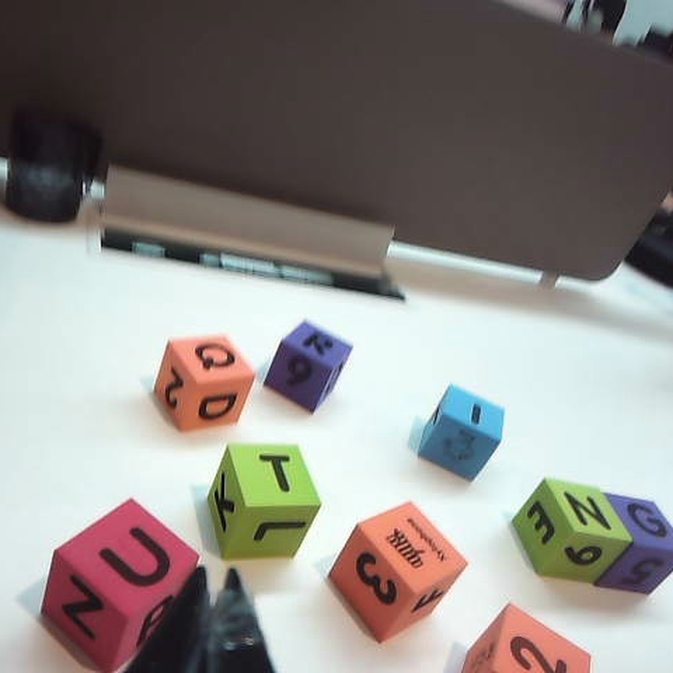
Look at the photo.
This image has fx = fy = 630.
To crop this photo so the purple block seen at 658,550 stays in but the magenta cube seen at 118,574 is cut off, which side should I trim from, left or right?
=> left
To slide the blue block seen at 461,435 horizontally in the image until it touches the purple block seen at 658,550, which way does the blue block seen at 461,435 move, right or left?
=> right
If you crop this photo from the top edge downward, is the magenta cube seen at 118,574 the last of the two to be cut away, compared with the blue block seen at 461,435?
=> yes
If y counts upward from the bottom of the image, does max(y of the magenta cube seen at 118,574, y of the blue block seen at 461,435) equal the y of the magenta cube seen at 118,574?
=> no
